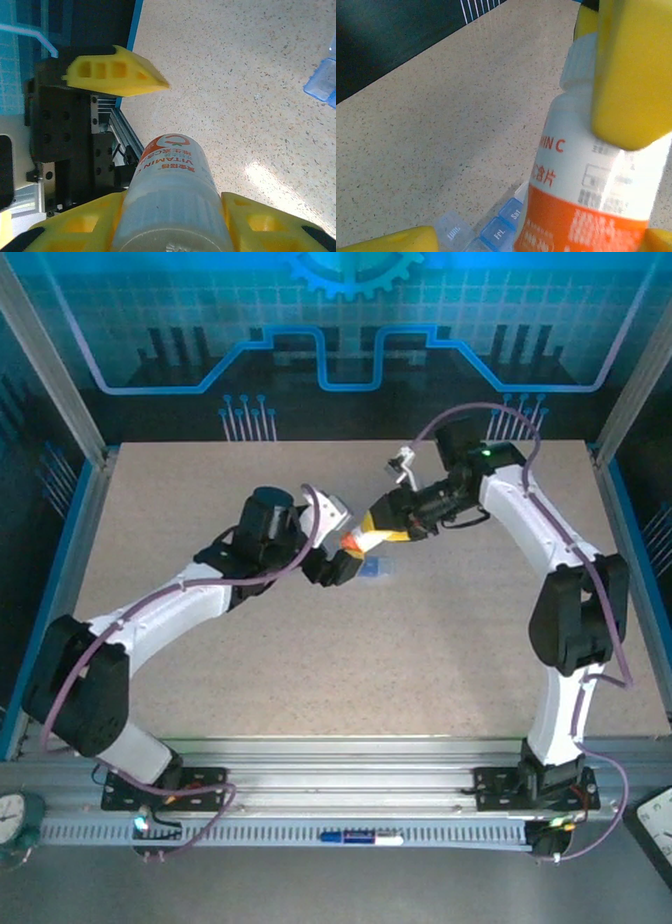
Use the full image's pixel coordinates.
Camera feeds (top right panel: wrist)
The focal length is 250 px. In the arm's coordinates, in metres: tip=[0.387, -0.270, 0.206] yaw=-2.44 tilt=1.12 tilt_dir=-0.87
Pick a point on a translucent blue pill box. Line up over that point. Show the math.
Translucent blue pill box: pixel (489, 240)
Where the gripper would land: (537, 241)
Offset right in the image ≈ -0.050 m
Offset up in the image ≈ 0.051 m
Image right, in the arm's axes = (cos(yaw), sin(yaw)) = (cos(-2.44), sin(-2.44)) = (-0.764, -0.645)
Image up, in the arm's axes = (-sin(yaw), cos(yaw)) = (0.645, -0.764)
Move = offset right × image right + offset up × image up = -0.050 × (-0.764, -0.645) + 0.051 × (0.645, -0.764) = (0.071, -0.007) m
Goal = tip + move = (0.387, -0.270) + (0.071, -0.007) = (0.458, -0.277) m
Distance to move = √(0.071² + (-0.007)²) = 0.071 m
Already lined up (within 0.02 m)? 0.071 ≥ 0.02, so no
